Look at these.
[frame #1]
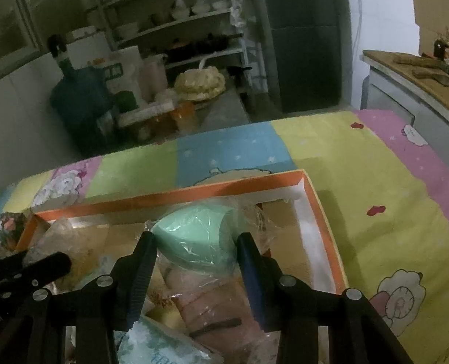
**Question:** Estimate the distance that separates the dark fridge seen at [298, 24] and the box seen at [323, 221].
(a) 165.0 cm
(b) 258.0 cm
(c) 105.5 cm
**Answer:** (a) 165.0 cm

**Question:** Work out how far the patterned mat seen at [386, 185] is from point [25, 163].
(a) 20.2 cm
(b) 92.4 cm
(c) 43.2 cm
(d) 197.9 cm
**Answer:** (b) 92.4 cm

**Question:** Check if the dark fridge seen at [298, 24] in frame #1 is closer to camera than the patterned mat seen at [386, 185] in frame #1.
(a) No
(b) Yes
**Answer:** (a) No

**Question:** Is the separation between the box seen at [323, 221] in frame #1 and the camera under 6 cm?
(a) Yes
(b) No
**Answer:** (b) No

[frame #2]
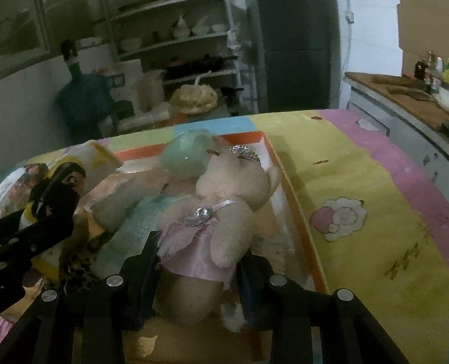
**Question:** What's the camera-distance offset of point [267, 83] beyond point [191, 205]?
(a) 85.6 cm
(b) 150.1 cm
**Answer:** (b) 150.1 cm

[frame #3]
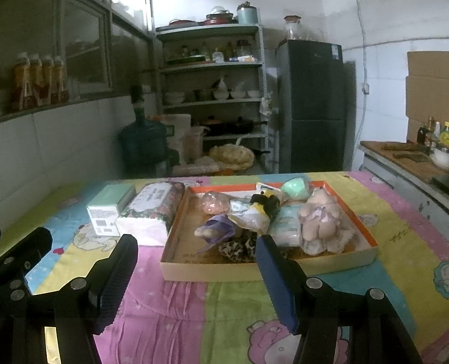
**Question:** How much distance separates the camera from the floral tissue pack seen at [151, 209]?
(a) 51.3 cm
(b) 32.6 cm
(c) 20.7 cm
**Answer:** (b) 32.6 cm

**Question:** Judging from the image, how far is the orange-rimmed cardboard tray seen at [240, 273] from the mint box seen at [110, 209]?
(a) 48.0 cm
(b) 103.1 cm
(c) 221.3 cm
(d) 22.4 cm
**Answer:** (d) 22.4 cm

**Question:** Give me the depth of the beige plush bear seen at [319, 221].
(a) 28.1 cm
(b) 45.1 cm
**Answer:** (a) 28.1 cm

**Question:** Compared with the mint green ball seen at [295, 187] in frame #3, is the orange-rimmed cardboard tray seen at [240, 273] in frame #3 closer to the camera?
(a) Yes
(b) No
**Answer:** (a) Yes

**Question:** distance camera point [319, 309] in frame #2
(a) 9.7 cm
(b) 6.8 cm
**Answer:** (b) 6.8 cm

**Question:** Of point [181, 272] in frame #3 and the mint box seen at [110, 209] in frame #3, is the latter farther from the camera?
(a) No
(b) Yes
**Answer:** (b) Yes

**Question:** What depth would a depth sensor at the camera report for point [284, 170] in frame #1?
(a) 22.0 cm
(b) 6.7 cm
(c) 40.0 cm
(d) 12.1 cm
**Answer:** (a) 22.0 cm

